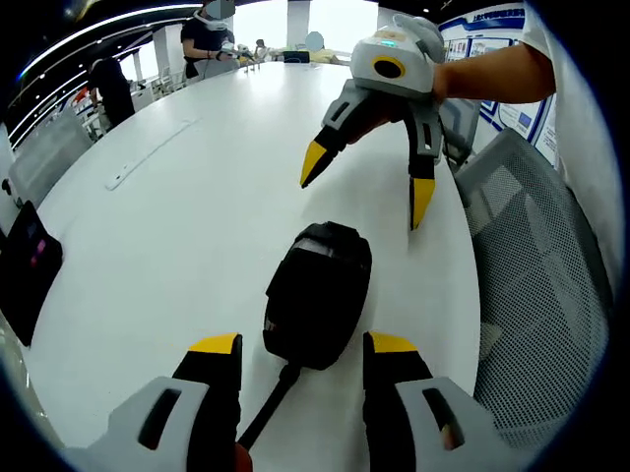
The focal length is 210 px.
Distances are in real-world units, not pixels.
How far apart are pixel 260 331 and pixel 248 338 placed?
1.2 centimetres

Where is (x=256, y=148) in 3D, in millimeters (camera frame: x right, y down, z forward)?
(-89, -147, 314)

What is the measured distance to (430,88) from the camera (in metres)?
0.122

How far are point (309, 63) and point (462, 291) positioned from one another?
191.1 centimetres

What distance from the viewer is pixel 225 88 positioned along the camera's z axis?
2.080 feet

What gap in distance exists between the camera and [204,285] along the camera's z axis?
172 mm

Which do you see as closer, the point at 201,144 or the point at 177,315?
the point at 177,315

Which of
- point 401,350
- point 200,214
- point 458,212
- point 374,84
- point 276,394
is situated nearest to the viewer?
point 401,350

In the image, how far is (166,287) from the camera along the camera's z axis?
16.6 centimetres

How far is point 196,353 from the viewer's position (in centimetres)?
7.7

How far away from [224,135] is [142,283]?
313 millimetres

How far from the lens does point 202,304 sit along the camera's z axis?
0.529 ft

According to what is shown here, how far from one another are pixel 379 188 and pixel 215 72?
58.51 inches

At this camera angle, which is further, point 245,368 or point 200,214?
point 200,214

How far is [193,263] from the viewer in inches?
7.27

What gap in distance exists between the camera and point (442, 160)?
33.9 cm

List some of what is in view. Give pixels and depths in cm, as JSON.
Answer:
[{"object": "black strap", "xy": [272, 409], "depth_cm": 11.2}, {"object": "tape measure", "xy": [317, 294], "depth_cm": 9.0}]

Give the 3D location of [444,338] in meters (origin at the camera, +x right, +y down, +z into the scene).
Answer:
(0.127, 0.096, 0.150)
